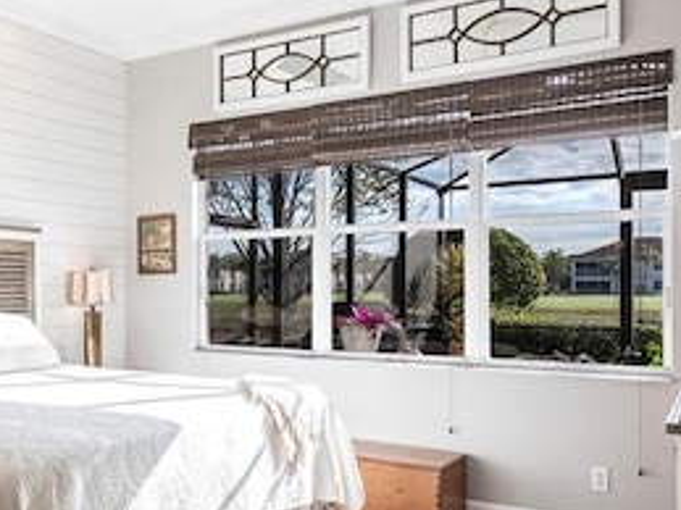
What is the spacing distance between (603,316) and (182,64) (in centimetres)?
305

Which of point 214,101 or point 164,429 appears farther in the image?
point 214,101

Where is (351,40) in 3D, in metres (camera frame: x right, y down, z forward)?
(0.03, -1.24, 4.73)

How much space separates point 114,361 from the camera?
17.6 feet

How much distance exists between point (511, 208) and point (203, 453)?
240cm

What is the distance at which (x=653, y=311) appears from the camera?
413 centimetres

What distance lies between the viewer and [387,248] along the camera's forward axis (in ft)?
15.6

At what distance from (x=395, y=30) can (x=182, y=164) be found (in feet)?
5.43

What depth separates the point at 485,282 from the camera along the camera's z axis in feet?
14.6

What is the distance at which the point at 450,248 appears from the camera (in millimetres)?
4586

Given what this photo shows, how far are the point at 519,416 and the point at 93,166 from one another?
122 inches

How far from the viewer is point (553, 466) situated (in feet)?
13.7

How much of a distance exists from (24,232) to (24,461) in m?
2.83

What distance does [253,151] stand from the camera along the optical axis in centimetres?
501

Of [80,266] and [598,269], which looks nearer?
[598,269]

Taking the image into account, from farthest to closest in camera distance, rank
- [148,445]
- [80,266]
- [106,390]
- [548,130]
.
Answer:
[80,266]
[548,130]
[106,390]
[148,445]

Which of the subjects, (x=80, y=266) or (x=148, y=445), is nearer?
(x=148, y=445)

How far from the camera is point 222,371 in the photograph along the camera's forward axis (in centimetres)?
512

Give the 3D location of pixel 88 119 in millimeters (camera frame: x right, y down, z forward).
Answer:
(-1719, -918, 5165)

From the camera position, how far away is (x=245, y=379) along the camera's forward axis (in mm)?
3386

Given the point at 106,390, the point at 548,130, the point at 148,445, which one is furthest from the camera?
the point at 548,130

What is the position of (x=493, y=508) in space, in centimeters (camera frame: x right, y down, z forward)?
(75, 132, 427)

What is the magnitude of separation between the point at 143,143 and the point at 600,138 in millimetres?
2920
